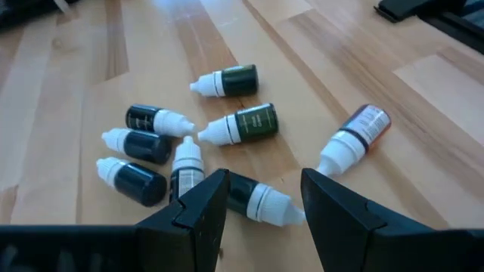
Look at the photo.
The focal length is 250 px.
Operator: whats the distance gripper tips -> the dark bottle located at (255, 200)
(Unit: inches)
Robot: 0.4 inches
